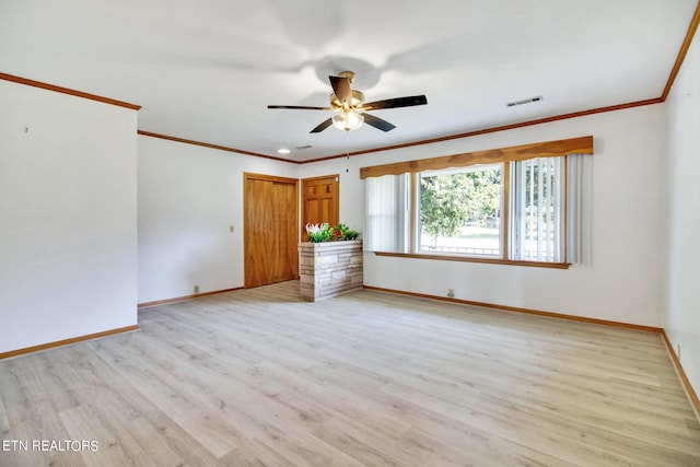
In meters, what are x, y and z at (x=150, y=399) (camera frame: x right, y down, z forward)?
(-1.42, 1.18, 2.29)

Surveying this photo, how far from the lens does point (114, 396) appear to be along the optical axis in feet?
7.67

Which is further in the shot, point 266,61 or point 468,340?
point 468,340

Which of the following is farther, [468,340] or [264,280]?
[264,280]

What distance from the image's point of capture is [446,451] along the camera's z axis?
1.78 m

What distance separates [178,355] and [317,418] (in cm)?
171

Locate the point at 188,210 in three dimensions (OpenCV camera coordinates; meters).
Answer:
(-2.67, -0.38, 5.32)

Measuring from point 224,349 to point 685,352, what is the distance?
3.90 metres

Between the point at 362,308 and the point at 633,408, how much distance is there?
307cm

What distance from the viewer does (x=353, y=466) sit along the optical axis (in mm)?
1667

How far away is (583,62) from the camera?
2.78 meters

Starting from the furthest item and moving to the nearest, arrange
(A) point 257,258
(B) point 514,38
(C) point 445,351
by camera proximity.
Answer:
(A) point 257,258 → (C) point 445,351 → (B) point 514,38

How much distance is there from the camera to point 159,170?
494 cm

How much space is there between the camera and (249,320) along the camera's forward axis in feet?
13.6

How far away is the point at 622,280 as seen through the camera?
3760 millimetres

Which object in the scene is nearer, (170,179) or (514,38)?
(514,38)

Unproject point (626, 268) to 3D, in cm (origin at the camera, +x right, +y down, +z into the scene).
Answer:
(322, 41, 374)

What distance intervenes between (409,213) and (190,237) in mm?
3703

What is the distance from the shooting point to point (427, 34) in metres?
2.35

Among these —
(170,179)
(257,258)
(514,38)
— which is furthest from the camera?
(257,258)

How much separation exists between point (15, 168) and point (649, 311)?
670 cm

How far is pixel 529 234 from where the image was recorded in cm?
428

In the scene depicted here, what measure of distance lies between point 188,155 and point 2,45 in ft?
9.25
